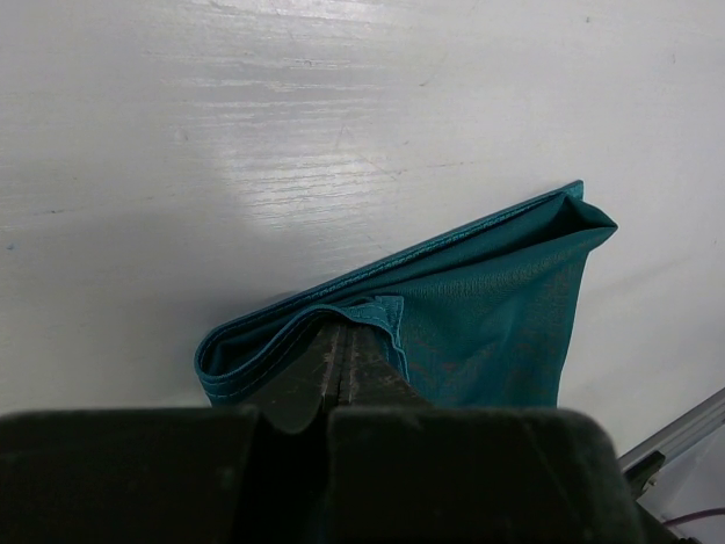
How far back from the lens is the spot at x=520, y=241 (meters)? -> It's 0.184m away.
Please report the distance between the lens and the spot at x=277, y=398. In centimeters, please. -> Its depth is about 8.1cm.
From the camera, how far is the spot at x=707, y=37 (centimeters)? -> I'd say 18.7cm.
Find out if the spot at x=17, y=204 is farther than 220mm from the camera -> no
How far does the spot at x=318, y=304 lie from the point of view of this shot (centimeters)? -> Around 14.2cm.
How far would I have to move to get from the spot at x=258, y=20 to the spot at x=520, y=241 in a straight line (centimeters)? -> About 12.9cm, straight-line.
